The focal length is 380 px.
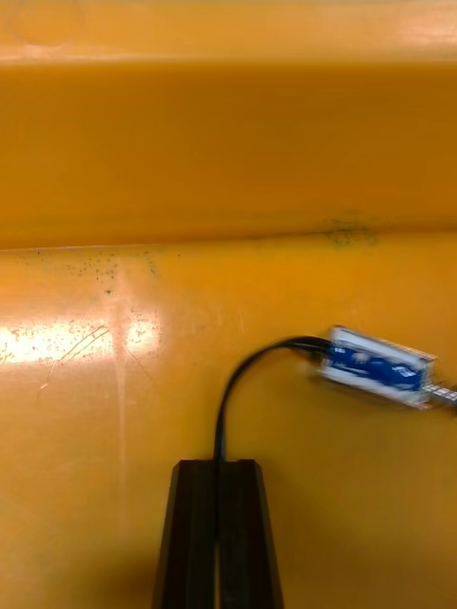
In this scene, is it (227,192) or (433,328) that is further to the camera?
(433,328)

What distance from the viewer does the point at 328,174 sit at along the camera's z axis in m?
0.094

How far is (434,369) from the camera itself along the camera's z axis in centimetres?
11.7

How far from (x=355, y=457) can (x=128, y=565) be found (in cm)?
7.0

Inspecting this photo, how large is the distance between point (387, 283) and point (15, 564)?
0.136m

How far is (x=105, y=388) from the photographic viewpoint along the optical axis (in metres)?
0.111

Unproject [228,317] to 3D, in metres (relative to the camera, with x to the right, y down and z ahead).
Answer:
(0.003, 0.007, 0.118)

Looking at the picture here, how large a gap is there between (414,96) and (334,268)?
0.061 m

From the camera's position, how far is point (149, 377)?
0.369 ft

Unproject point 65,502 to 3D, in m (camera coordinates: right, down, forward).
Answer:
(-0.043, 0.057, 0.102)

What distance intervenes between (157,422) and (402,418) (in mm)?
74

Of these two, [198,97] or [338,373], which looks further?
[338,373]

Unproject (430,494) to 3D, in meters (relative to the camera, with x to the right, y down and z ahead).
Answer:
(0.062, 0.058, 0.108)

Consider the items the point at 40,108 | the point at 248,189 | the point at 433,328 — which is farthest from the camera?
the point at 433,328

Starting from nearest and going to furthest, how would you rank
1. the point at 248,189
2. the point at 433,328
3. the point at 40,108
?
the point at 40,108
the point at 248,189
the point at 433,328

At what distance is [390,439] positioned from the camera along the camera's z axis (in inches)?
4.38

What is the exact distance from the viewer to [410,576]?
10.2 centimetres

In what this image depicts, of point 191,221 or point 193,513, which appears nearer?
point 193,513

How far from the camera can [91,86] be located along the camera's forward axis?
0.064 meters

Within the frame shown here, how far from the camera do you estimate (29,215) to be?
0.335 feet

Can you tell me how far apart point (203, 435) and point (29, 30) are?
3.96 inches

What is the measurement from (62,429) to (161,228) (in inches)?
2.59

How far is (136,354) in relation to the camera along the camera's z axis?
11.4cm
